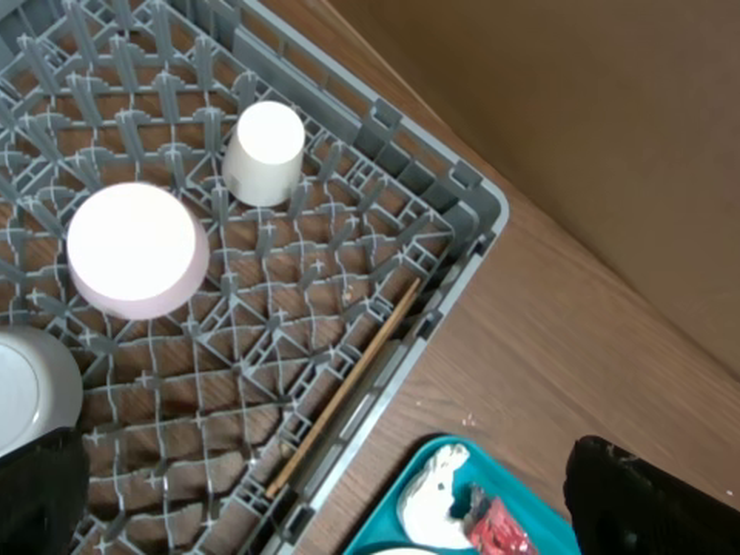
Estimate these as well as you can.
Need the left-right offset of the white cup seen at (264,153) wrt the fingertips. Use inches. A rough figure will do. 2in to the left.
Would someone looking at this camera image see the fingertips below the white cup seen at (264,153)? Yes.
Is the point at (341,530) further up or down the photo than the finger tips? Down.
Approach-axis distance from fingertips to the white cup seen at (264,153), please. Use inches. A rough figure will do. 14in.
